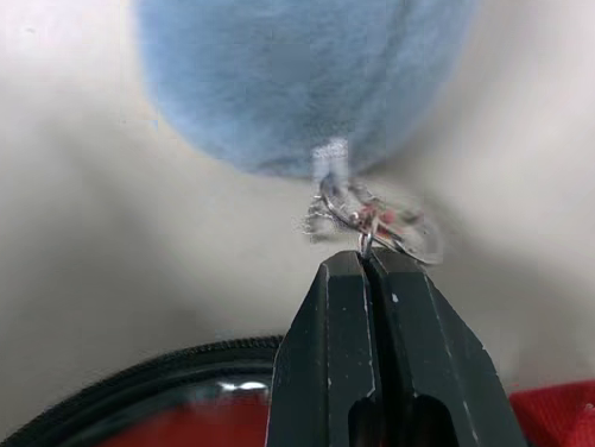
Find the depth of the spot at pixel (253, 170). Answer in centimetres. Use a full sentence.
The picture puts the spot at pixel (253, 170) at a depth of 11.2 centimetres.

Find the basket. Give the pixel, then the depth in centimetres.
I don't see any basket in this image.

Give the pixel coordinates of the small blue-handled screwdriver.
I can't see the small blue-handled screwdriver here.

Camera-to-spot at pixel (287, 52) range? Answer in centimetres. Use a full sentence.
In this image, the depth of the spot at pixel (287, 52) is roughly 8.7 centimetres.

